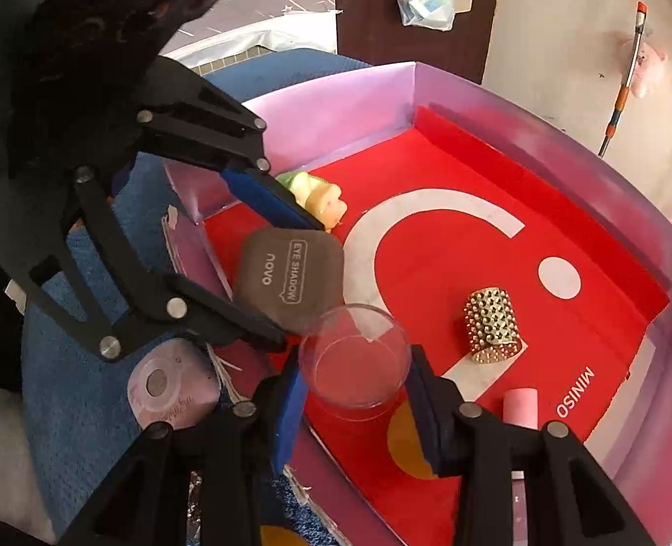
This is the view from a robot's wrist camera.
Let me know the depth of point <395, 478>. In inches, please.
4.2 inches.
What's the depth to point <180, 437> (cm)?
6.8 centimetres.
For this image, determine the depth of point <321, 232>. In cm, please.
14.0 centimetres.
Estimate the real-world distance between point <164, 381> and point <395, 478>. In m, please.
0.113 metres.
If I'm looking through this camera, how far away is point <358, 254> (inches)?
7.0 inches.
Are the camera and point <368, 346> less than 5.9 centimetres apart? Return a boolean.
False
